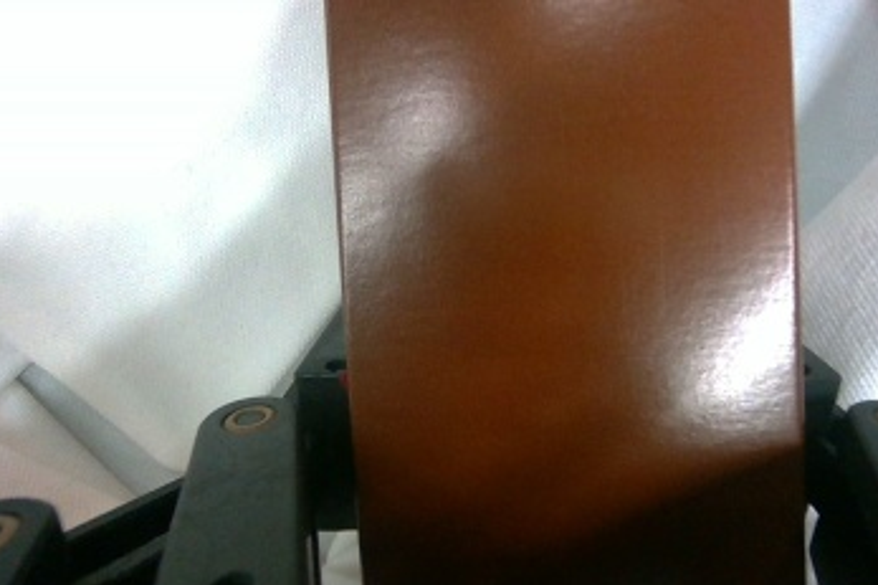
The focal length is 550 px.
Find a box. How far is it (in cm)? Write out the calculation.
Position in the image: (562, 279)
Edges: (347, 309), (797, 298)
Size in the image = sqrt((797 - 347)^2 + (309 - 298)^2) = 450 px
True size: about 5.7 cm
Distance from the camera = focal length * true size / size in the image = 550 * 5.7 / 450 = 7.0 cm
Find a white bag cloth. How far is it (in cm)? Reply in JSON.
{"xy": [145, 191], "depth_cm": 12.8}
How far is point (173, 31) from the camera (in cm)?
12.0
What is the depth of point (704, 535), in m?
0.069
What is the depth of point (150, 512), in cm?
6.9
